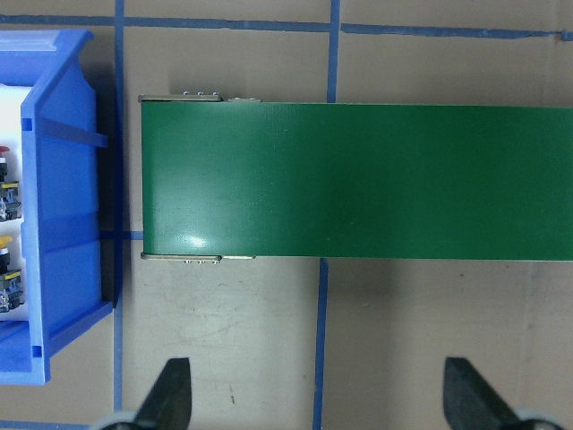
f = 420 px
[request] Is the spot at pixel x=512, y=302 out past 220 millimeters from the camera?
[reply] yes
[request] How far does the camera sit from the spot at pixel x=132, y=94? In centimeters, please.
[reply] About 46.5 centimeters from the camera.
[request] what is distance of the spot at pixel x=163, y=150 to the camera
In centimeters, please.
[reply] Maybe 40.1 centimeters.
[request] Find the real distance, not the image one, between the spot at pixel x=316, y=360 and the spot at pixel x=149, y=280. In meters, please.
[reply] Around 0.218 meters.
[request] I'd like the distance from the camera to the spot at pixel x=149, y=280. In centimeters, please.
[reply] Around 48.5 centimeters.
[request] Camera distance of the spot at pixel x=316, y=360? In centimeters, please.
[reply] The depth is 49.2 centimeters.
